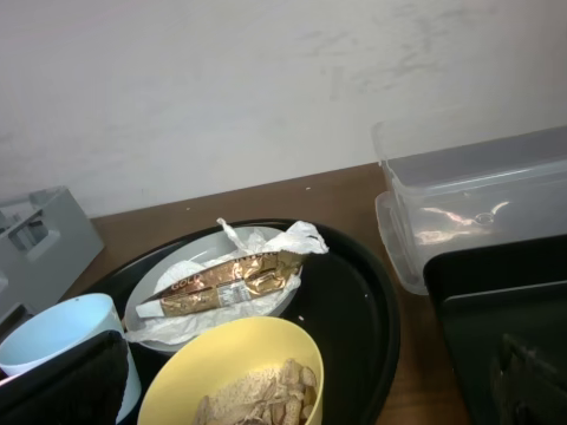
**Question:** How far does the TCP still need to travel forward to reach the level of the black tray @ 343,306? Give it in millimeters. Return JSON.
**Answer:** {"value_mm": 206}

**Question:** Gripper needs to go left or right to reach the black tray @ 343,306? Return JSON.
**Answer:** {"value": "right"}

**Question:** Compute the lateral displacement of the light-blue cup from the center of the fingertips. Give it in millimeters. Return JSON. Count right as positive.
**Answer:** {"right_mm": -173}

**Question:** Report the depth value at the light-blue cup. Give it in millimeters. Return JSON.
**Answer:** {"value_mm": 291}

